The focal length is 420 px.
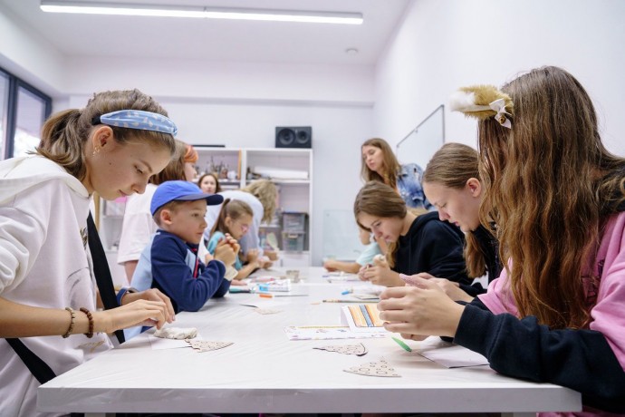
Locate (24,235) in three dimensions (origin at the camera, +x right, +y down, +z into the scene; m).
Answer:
(-0.55, 0.05, 0.79)

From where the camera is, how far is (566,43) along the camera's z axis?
1.59 metres

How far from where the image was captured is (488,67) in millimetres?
2297

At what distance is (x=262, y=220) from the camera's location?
12.8 feet

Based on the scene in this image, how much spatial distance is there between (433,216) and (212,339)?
1291 mm

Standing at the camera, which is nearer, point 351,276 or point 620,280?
point 620,280

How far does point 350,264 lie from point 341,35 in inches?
102

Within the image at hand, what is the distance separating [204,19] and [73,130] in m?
3.50

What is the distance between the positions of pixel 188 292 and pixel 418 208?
5.69 feet

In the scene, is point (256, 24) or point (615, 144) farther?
point (256, 24)

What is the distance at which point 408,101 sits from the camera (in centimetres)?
388

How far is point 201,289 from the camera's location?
1441 mm

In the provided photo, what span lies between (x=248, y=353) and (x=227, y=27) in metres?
4.13

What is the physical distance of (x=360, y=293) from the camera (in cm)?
190

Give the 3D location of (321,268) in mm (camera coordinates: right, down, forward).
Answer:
(76, 533, 3693)

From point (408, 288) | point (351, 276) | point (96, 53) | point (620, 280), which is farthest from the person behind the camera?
point (96, 53)

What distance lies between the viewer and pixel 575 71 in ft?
4.95

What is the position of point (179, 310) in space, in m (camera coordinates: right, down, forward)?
(-0.48, 0.37, 1.50)

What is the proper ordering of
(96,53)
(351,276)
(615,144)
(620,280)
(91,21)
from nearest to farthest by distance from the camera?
(620,280) < (615,144) < (351,276) < (91,21) < (96,53)

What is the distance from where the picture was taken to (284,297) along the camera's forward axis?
1.80m

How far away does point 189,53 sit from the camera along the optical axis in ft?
16.4

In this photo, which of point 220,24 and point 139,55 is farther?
point 139,55

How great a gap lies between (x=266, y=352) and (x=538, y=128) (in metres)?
0.72
